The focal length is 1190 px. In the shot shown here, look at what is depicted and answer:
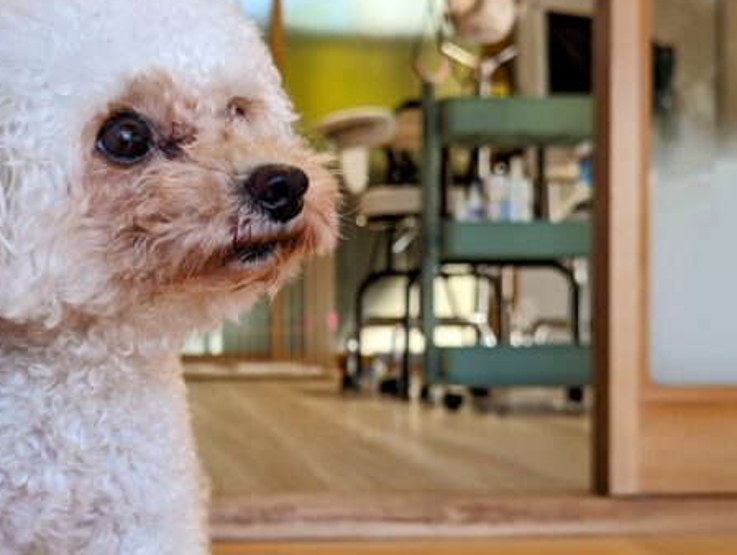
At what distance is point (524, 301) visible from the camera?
20.6 feet

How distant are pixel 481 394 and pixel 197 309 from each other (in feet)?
13.3

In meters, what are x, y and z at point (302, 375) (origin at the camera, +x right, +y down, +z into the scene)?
(-0.35, 0.52, 6.32)

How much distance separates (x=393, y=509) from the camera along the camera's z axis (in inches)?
79.0

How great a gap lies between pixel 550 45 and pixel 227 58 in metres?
3.89

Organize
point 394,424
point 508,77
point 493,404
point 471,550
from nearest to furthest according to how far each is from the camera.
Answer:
1. point 471,550
2. point 394,424
3. point 493,404
4. point 508,77

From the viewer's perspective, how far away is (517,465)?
105 inches

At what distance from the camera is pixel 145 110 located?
795 mm

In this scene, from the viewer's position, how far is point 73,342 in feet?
2.66

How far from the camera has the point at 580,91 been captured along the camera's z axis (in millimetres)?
4508

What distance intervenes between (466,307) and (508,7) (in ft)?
8.00

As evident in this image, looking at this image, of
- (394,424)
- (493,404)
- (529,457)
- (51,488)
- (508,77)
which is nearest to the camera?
(51,488)

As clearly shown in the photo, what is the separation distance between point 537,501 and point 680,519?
245 millimetres

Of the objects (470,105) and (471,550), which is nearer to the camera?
(471,550)

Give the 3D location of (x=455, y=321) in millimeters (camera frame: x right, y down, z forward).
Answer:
(359, 185, 5025)

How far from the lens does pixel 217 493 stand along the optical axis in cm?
216

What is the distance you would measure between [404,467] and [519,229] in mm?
1466

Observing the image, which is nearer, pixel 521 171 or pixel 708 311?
pixel 708 311

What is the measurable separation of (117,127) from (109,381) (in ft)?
0.58

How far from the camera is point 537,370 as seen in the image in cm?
393

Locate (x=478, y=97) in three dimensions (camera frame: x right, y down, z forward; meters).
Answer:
(0.35, -0.57, 3.91)

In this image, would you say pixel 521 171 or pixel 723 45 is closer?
pixel 723 45

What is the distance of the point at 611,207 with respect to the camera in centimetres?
210
